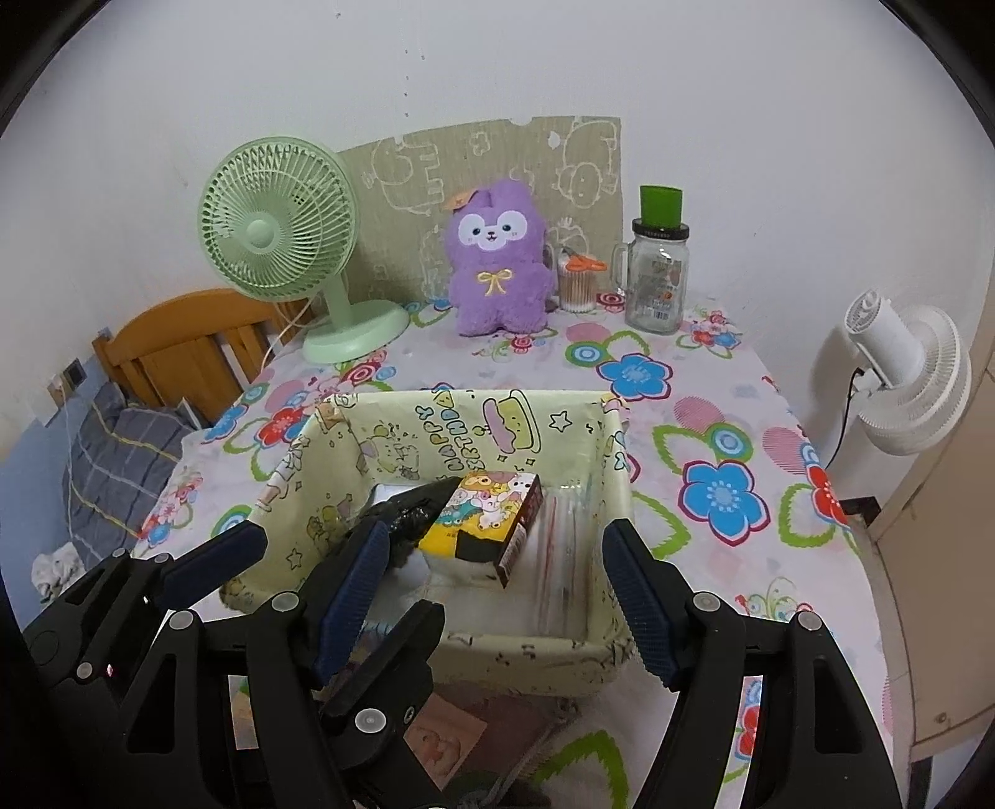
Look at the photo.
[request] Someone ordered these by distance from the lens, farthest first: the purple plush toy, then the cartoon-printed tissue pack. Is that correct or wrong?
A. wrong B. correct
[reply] B
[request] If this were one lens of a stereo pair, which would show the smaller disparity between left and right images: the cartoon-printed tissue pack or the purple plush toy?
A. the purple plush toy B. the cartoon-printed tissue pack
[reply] A
